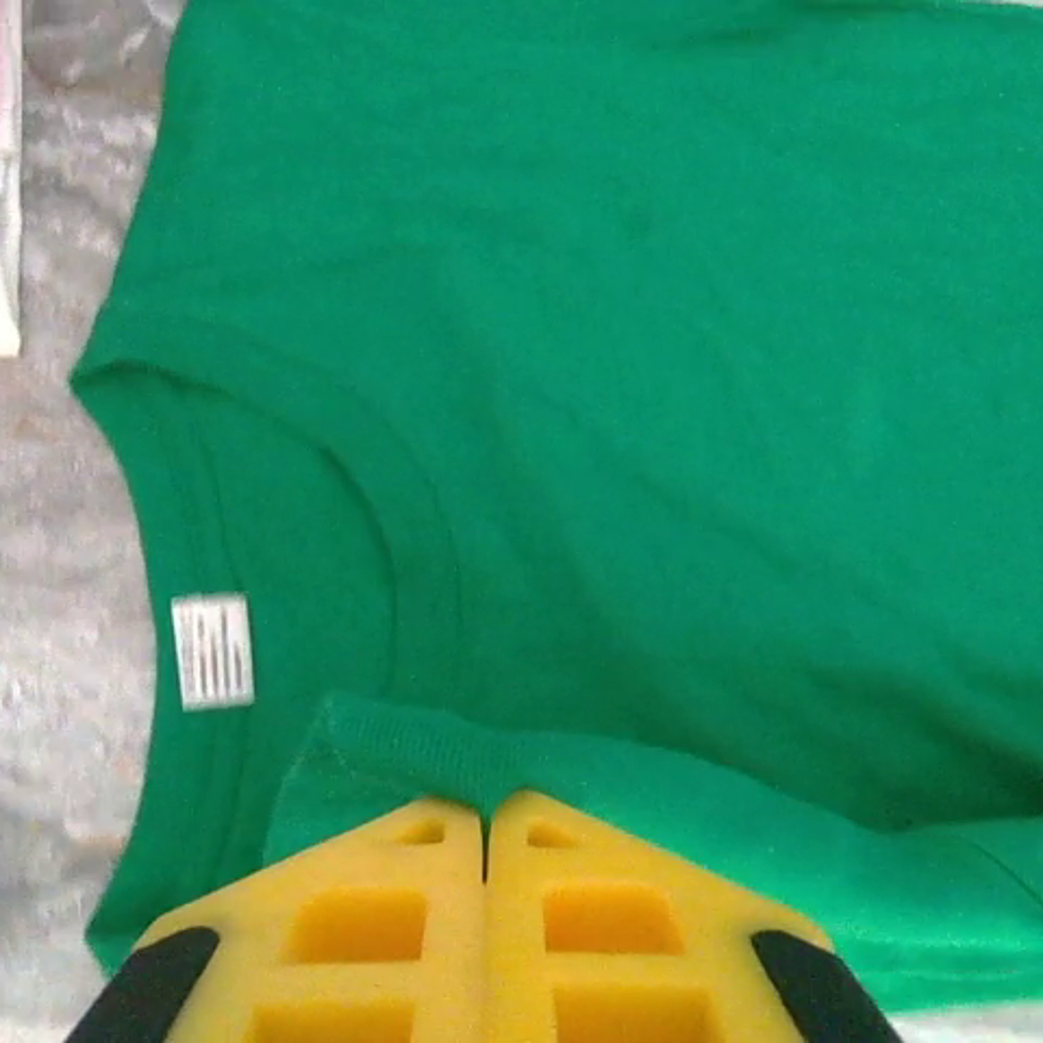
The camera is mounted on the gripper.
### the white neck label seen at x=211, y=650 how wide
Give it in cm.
2 centimeters

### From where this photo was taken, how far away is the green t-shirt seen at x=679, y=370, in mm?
288 millimeters

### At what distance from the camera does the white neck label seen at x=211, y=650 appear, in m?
0.25 meters

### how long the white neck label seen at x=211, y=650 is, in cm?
3 centimeters

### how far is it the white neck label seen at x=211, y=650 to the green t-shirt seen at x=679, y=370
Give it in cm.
18 centimeters

